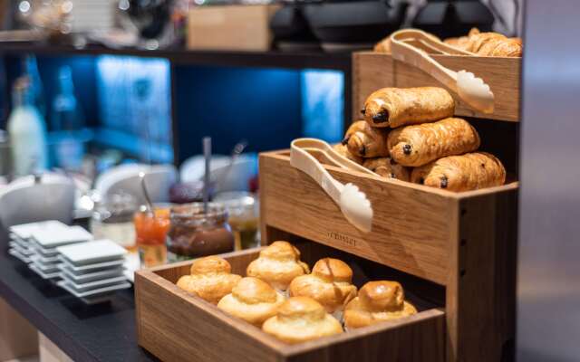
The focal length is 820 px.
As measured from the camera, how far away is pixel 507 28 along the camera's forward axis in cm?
164

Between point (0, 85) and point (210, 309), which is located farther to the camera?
point (0, 85)

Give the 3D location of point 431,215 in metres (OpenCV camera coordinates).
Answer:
(0.17, 0.04, 0.96)

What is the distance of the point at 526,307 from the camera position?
0.83 m

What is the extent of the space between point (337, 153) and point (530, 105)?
0.39 meters

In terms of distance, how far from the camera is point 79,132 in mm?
3955

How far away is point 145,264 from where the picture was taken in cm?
159

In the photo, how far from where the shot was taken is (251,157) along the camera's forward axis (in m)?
2.63

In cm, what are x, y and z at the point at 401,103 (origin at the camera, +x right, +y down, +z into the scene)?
(14, -10, 105)

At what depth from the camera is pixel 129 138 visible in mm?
3842

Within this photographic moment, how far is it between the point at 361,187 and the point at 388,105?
11cm

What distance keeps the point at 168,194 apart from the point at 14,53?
1928 mm

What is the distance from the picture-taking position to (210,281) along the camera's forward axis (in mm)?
1098

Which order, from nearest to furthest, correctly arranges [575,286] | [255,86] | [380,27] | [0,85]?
1. [575,286]
2. [380,27]
3. [255,86]
4. [0,85]

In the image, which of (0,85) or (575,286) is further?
(0,85)

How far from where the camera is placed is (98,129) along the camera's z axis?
4148 mm

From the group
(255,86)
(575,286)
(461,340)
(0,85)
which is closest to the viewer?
(575,286)

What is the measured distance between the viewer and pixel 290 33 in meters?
2.01

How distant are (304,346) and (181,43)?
6.61 feet

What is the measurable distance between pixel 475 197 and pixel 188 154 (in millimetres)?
1791

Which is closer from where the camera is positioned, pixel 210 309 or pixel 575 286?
pixel 575 286

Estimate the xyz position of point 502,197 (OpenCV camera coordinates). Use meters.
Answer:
(0.25, 0.02, 0.96)

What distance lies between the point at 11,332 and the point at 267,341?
1023 millimetres
